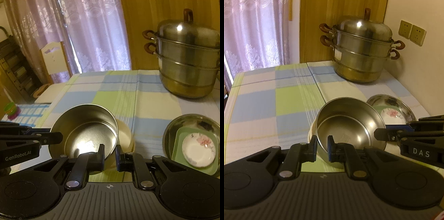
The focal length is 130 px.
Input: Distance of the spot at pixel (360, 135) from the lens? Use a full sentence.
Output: From the viewpoint of this photo, the spot at pixel (360, 135) is 222 millimeters away.
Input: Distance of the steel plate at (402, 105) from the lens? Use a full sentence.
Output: From the viewpoint of this photo, the steel plate at (402, 105) is 462 millimeters away.
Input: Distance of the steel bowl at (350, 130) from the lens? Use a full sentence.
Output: From the viewpoint of this photo, the steel bowl at (350, 130) is 226 millimeters away.
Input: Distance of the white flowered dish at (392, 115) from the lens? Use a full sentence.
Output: From the viewpoint of this photo, the white flowered dish at (392, 115) is 443 millimeters away.
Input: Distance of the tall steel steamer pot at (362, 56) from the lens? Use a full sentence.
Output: From the viewpoint of this photo, the tall steel steamer pot at (362, 56) is 463 millimeters away.
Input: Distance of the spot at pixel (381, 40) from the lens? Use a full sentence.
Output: From the viewpoint of this photo, the spot at pixel (381, 40) is 426 millimeters away.
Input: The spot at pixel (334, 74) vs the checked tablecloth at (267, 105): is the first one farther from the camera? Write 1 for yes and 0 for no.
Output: 1
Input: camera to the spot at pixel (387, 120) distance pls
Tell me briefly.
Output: The depth of the spot at pixel (387, 120) is 427 millimeters.
